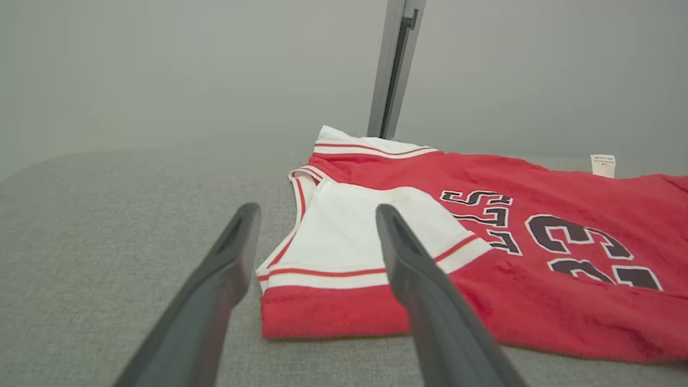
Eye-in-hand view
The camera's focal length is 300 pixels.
the surface at (443, 183) vs the surface at (318, 195) depth delta: 5.5 cm
the surface at (474, 295) vs the surface at (359, 376) depth delta: 3.0 cm
the surface at (330, 108) vs the surface at (202, 317) depth delta: 59.2 cm
measured depth of the surface at (625, 310): 19.5 cm
the surface at (202, 317) to the surface at (359, 376) straight line: 13.4 cm
3D distance between the surface at (625, 310) and the surface at (318, 195): 23.0 cm
